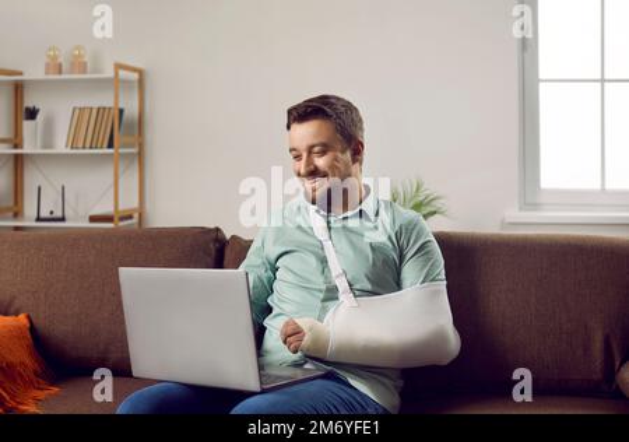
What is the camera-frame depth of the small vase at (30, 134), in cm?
421.5
